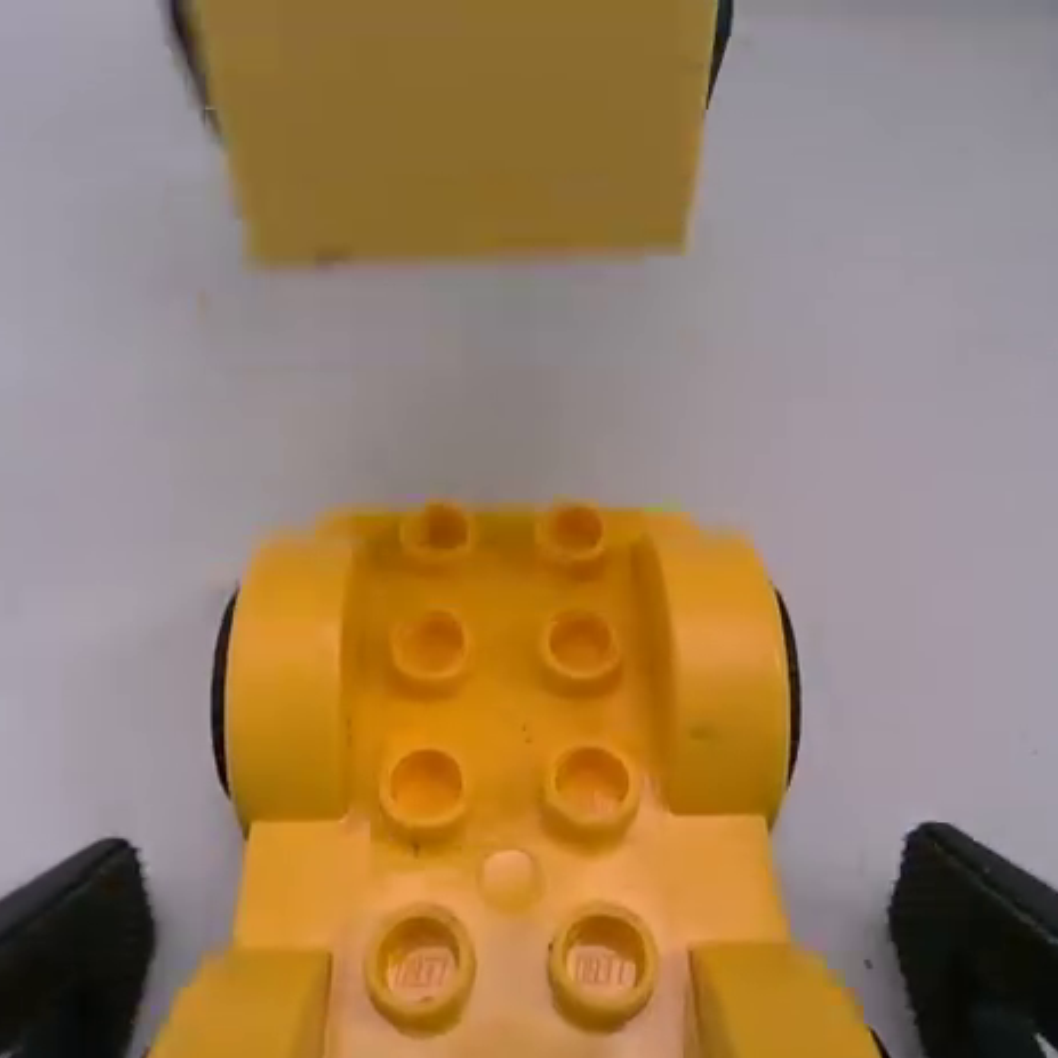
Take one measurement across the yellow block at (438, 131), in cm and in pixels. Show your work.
Actual size: about 3.0 cm
Edge pixels: (222, 131), (700, 131)
Size in the image = 700 - 222 = 478 px
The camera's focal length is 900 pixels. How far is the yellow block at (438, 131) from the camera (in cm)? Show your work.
Depth = focal length * actual size / size in the image = 900 * 3.0 / 478 = 5.6 cm
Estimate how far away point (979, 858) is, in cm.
8.0
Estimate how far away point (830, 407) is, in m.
0.161
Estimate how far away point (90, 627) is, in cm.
12.7
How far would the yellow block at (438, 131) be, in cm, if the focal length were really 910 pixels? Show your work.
Depth = focal length * actual size / size in the image = 910 * 3.0 / 478 = 5.7 cm
